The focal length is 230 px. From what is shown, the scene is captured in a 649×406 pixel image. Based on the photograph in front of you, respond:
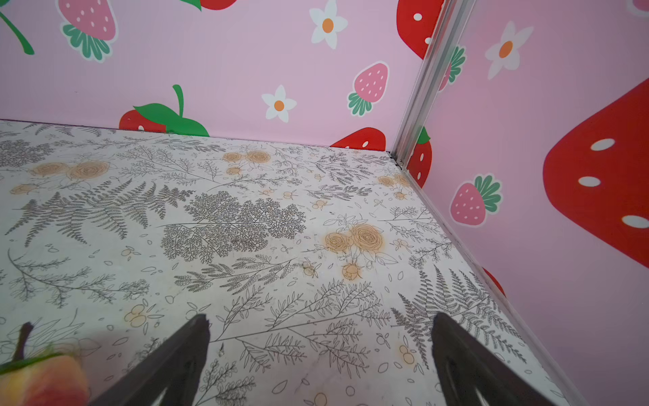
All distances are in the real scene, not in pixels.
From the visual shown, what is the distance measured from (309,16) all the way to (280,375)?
438mm

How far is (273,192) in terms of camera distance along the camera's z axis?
32.4 centimetres

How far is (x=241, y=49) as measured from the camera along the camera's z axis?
37.4 cm

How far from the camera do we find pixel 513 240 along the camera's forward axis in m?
0.29

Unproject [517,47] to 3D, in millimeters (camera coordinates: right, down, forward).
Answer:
(254, -180, 292)

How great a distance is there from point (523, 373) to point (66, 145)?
0.59 meters

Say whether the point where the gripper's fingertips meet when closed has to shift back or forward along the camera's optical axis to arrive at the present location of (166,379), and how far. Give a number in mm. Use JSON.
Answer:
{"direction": "back", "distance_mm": 25}

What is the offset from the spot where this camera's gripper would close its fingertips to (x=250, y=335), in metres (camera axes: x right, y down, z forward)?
(-0.055, 0.053, 0.088)

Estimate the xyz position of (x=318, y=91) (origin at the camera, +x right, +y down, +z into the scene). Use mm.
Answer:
(-5, -185, 426)

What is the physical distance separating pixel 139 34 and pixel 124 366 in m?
0.41

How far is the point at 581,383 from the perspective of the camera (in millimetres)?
221

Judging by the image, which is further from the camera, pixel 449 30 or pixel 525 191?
pixel 449 30

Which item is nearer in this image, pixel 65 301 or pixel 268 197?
pixel 65 301

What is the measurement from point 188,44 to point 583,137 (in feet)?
1.71

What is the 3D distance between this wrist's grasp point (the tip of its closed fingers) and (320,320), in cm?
11.7

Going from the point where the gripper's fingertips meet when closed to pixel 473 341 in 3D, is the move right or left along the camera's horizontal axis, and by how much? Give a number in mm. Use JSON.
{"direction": "right", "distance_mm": 51}

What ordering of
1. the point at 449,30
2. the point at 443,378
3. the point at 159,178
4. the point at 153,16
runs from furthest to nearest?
1. the point at 449,30
2. the point at 153,16
3. the point at 159,178
4. the point at 443,378

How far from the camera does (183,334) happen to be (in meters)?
0.08

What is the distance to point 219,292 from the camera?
0.20 meters

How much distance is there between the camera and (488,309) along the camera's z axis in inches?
9.23

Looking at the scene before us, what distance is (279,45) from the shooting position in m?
0.38

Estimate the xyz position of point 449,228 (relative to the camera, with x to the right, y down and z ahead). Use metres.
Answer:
(0.223, 0.051, 0.392)

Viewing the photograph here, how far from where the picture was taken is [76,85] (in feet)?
1.21

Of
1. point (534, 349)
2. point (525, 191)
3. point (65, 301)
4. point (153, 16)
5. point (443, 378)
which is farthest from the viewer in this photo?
point (153, 16)

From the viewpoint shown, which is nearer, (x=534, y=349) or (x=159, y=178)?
(x=534, y=349)

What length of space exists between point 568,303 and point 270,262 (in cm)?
31.1

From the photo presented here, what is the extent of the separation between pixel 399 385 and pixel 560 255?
0.22 meters
